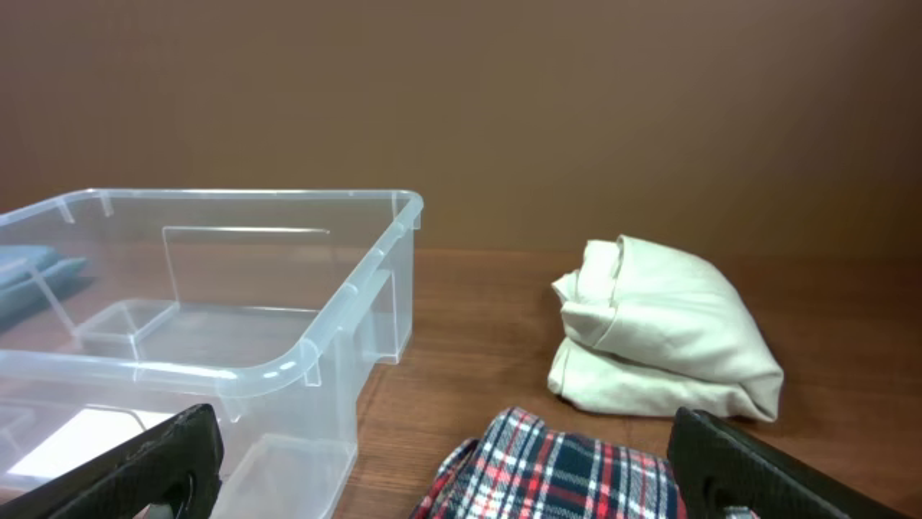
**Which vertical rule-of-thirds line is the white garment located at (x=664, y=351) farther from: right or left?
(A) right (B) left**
B

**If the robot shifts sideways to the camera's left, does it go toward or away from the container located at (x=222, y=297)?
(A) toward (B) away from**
A

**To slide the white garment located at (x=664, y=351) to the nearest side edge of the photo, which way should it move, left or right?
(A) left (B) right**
B

